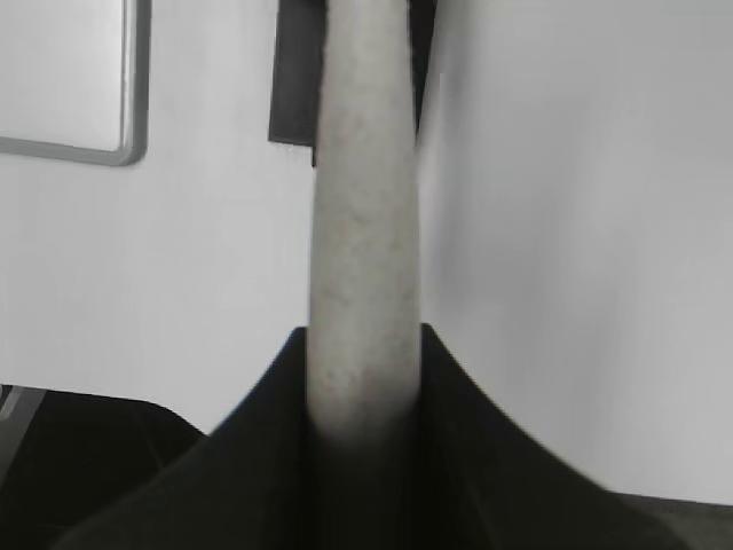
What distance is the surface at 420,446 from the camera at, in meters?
~0.093 m

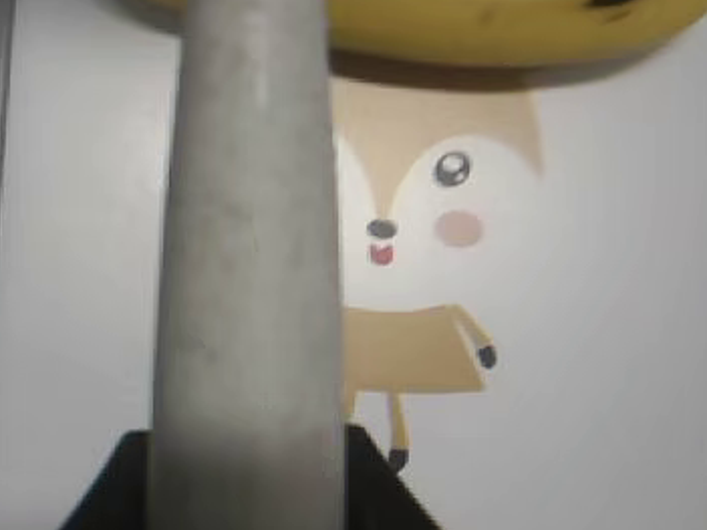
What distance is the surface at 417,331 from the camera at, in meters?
~0.280 m

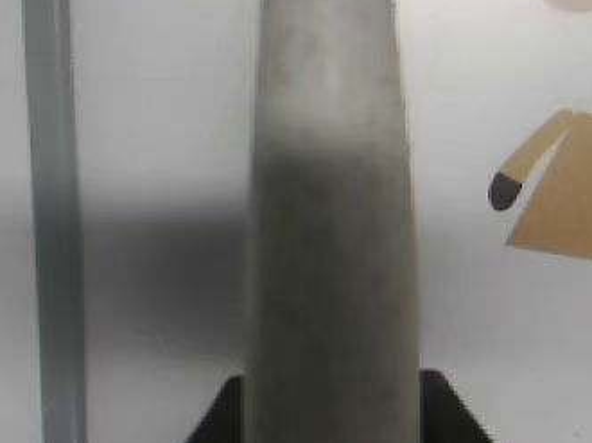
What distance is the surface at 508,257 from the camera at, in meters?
~0.154 m

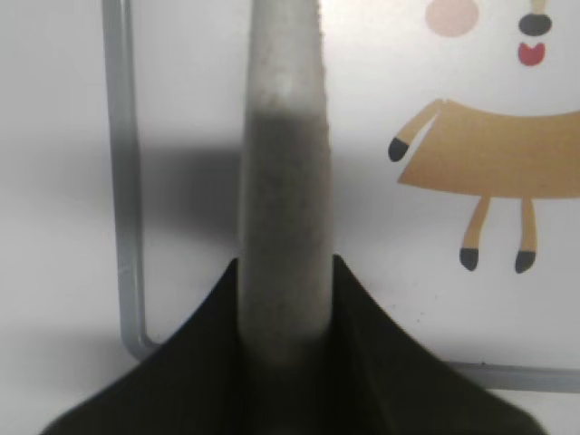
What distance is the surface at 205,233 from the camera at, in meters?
~0.137 m

